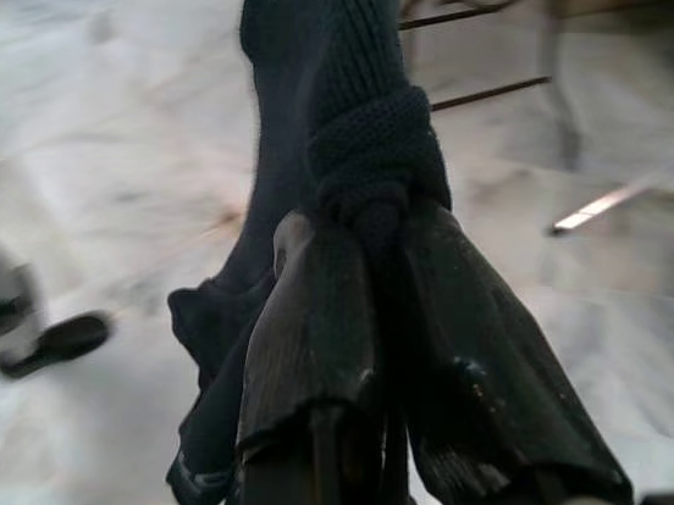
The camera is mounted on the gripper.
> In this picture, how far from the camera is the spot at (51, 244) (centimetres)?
93.0 centimetres
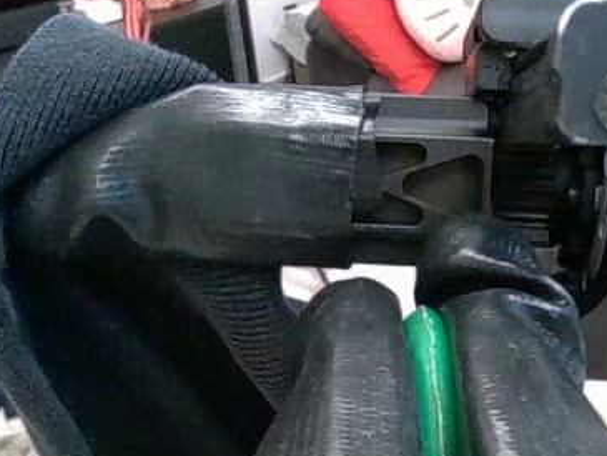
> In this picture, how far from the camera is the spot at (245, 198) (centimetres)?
10.5 centimetres
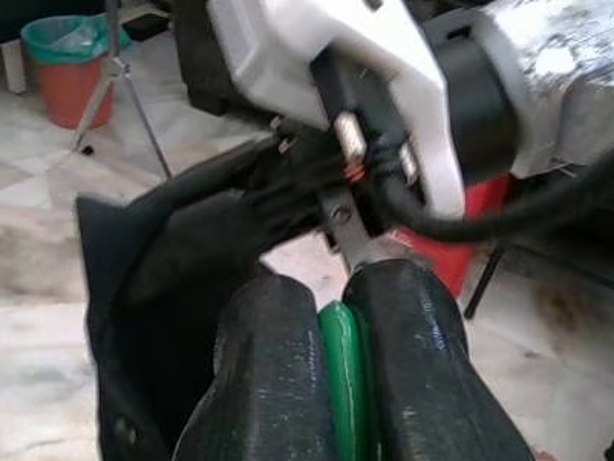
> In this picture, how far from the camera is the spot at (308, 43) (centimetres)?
13.6 centimetres
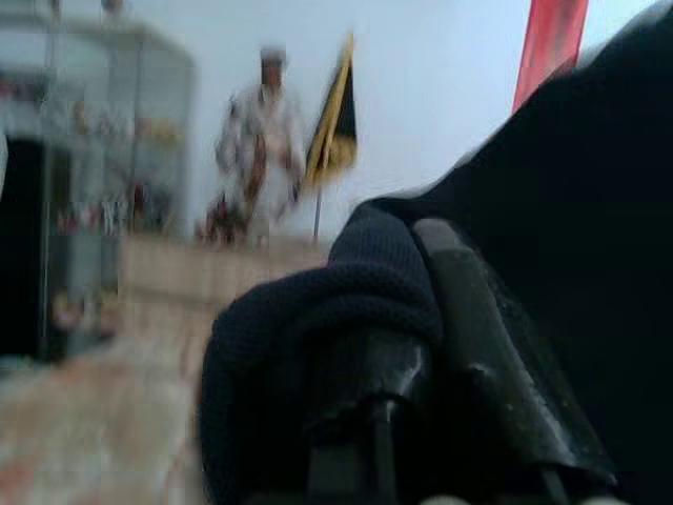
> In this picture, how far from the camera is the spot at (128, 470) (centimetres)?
55.3 centimetres
